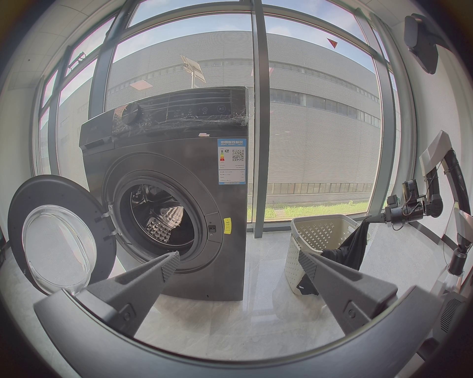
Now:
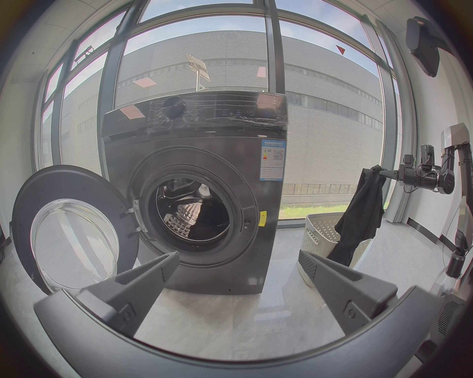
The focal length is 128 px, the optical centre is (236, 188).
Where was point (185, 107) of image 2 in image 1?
[142, 112]
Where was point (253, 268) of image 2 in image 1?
[229, 275]
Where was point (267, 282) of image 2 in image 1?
[248, 289]
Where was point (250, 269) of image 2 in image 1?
[226, 276]
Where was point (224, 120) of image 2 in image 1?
[176, 122]
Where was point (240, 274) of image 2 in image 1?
[215, 281]
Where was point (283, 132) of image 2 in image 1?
[242, 129]
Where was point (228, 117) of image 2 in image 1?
[179, 118]
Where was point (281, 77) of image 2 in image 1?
[265, 72]
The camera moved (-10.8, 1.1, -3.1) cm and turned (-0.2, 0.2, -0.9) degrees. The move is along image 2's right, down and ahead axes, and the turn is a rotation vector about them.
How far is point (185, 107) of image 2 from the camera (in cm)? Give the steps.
Same point in image 1: (142, 112)
Lens distortion: too large to triangulate
Estimated depth ≈ 28.1 cm
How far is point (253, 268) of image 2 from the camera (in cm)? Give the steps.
Same point in image 1: (229, 275)
Lens distortion: too large to triangulate
Estimated depth ≈ 46.3 cm
